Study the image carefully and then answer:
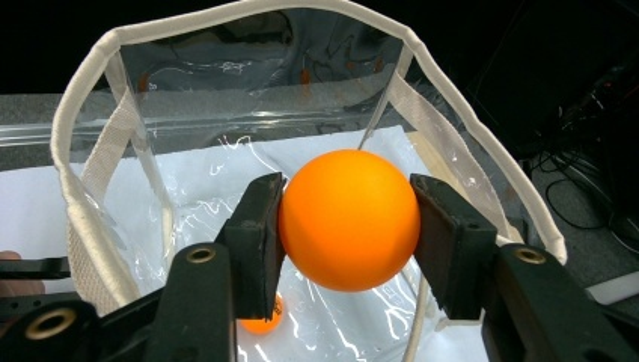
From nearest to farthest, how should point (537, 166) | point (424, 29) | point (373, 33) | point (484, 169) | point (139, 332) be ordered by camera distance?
point (139, 332) < point (484, 169) < point (373, 33) < point (424, 29) < point (537, 166)

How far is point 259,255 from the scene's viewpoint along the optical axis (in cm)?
7.1

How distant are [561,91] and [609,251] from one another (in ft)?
2.198

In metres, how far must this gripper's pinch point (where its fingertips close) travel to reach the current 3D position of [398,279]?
0.280

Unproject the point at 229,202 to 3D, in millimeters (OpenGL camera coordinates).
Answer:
(-99, -25, -365)

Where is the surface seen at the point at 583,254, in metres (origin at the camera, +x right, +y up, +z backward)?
(1.038, -0.288, -1.272)

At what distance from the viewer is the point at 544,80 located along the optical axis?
4.170ft

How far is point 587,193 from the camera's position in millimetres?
1482

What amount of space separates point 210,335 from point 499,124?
1.701 metres

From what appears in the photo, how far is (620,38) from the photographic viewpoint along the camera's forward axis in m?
1.059

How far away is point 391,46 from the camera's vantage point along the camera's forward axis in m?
0.269

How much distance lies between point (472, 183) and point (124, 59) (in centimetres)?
24.7

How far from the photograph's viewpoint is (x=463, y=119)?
216 mm

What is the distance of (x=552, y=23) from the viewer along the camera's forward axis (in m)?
1.145

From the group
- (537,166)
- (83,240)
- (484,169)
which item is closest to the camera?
(83,240)

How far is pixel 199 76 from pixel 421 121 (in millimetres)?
185

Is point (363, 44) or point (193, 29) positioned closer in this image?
point (193, 29)

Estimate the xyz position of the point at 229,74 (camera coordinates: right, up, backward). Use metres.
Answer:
(-0.077, 0.091, -0.282)

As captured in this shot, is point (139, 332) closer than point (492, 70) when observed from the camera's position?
Yes

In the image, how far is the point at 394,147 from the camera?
48.6 cm

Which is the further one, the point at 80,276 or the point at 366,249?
the point at 80,276

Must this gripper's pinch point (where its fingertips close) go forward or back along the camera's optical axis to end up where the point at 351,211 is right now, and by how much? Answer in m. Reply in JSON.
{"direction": "back", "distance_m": 0.032}

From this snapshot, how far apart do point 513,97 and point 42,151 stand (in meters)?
1.795

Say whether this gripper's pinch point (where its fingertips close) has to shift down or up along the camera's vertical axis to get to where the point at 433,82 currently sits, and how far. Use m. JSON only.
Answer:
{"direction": "up", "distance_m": 0.076}

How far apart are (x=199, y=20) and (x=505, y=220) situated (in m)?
0.235

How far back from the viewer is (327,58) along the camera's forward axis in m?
0.302

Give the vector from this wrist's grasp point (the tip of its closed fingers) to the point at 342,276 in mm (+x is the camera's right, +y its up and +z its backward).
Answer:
(-3, -17, 31)
